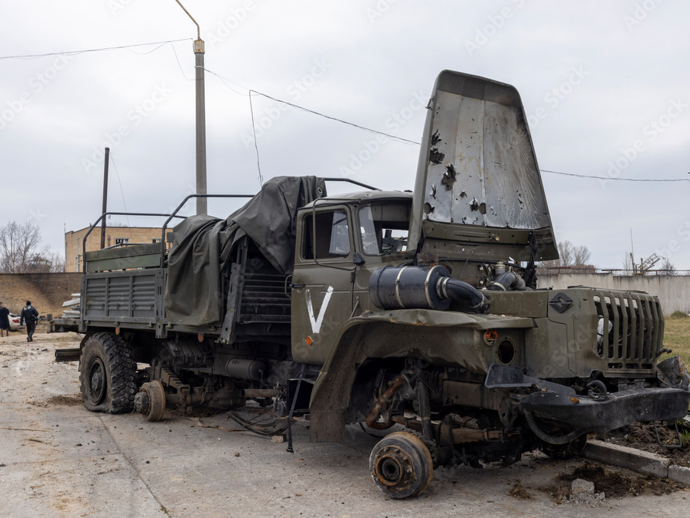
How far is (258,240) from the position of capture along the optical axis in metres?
7.23

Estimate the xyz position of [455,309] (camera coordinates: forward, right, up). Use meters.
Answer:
(5.15, 0.89, -0.40)

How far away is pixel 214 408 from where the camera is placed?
30.2ft

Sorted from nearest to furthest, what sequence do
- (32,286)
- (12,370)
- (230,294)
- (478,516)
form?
1. (478,516)
2. (230,294)
3. (12,370)
4. (32,286)

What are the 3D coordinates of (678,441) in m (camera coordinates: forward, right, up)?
(5.94, 3.05, -1.67)

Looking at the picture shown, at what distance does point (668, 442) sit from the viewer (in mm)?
6121

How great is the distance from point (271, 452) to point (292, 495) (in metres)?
1.67

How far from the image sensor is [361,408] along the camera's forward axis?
5.99 m

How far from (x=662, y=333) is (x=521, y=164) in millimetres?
2076

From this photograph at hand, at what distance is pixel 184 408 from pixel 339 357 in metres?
3.94

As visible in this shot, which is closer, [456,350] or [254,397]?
[456,350]

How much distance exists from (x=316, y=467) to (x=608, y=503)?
2627mm

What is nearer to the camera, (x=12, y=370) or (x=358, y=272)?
(x=358, y=272)

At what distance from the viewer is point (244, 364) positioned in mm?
7834

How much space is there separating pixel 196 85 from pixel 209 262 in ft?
14.5

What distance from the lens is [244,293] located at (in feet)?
24.2

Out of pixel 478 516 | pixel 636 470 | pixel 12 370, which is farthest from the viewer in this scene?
pixel 12 370

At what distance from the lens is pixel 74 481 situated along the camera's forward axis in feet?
18.6

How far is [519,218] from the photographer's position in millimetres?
6372

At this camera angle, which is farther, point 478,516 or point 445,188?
point 445,188

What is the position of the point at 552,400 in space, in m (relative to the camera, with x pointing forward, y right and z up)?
(4.42, 1.41, -0.96)

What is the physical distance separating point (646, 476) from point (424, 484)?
81.4 inches

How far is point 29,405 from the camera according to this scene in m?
9.95
